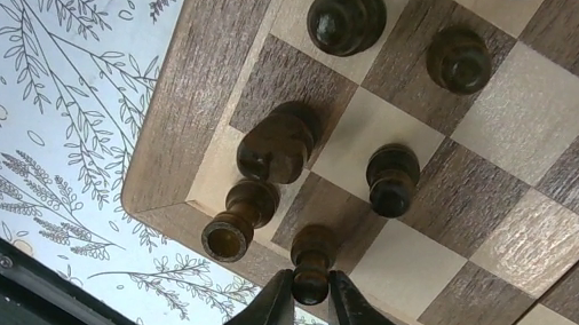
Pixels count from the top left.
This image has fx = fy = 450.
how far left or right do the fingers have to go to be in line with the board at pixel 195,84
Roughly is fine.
Something like 0.03m to the left.
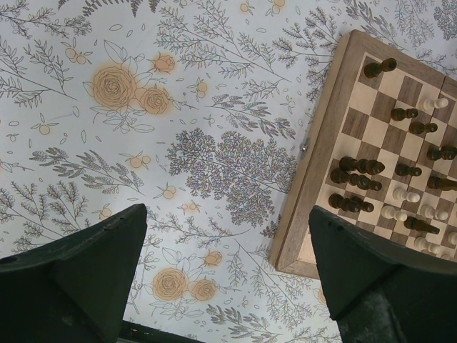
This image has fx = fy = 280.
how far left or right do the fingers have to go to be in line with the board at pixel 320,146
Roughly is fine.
Something like 0.10m to the right.
